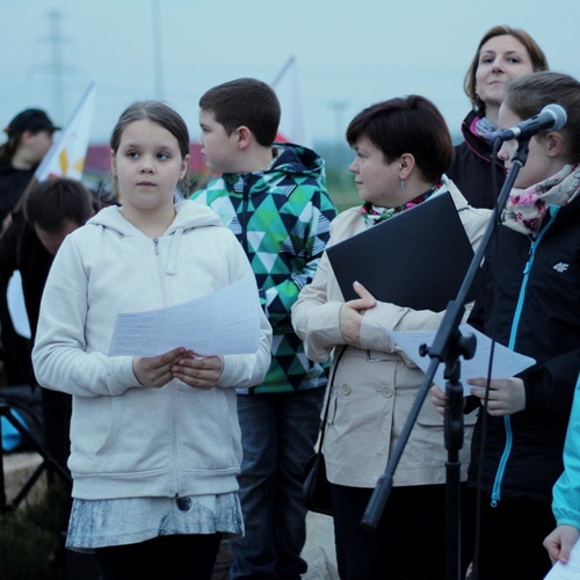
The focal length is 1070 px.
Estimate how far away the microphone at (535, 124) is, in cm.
260.0
